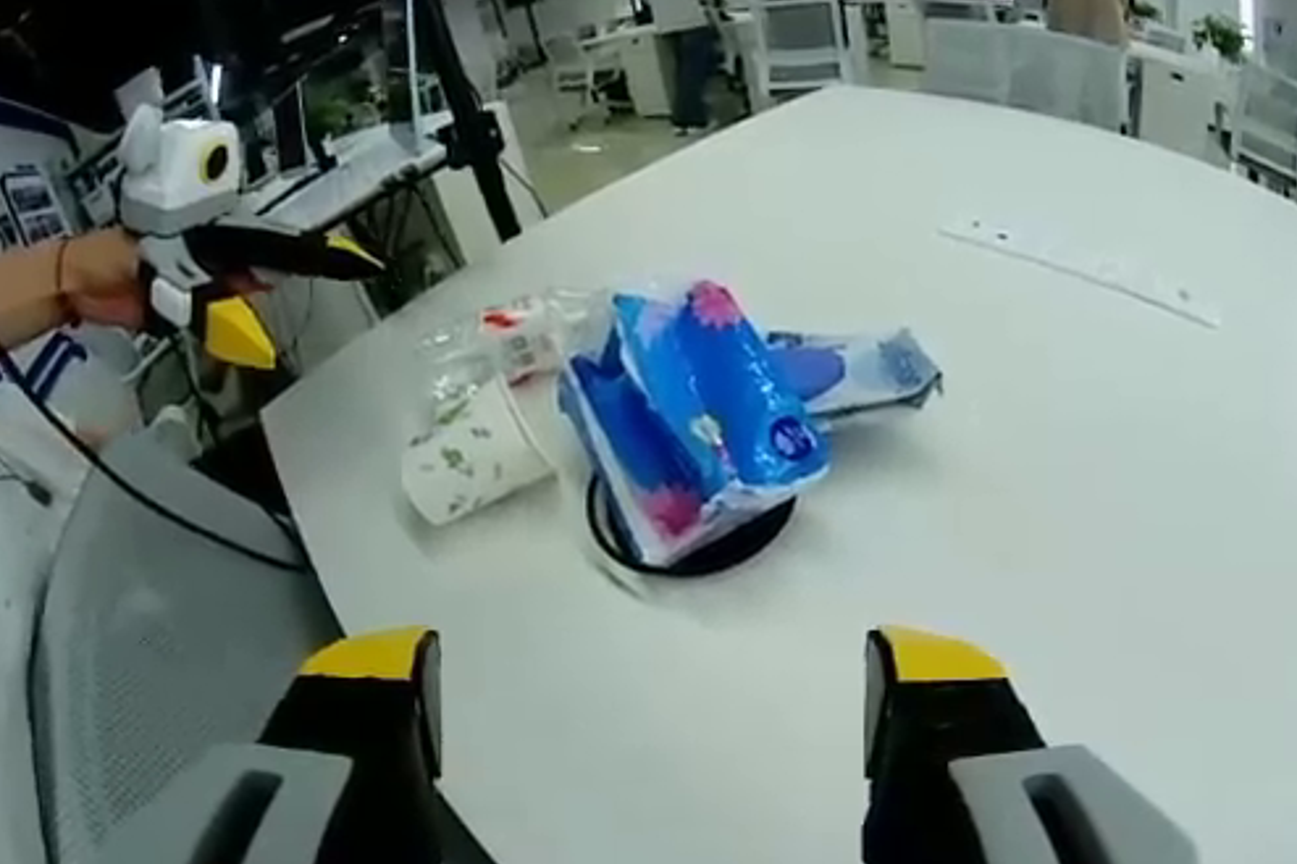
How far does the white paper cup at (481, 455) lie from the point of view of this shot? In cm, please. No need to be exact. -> Looks like 30 centimeters.
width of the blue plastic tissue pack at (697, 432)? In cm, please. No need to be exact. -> It's about 11 centimeters across.
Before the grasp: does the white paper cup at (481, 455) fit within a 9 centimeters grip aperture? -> yes
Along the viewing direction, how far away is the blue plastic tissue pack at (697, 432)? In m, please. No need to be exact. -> Maybe 0.27 meters.
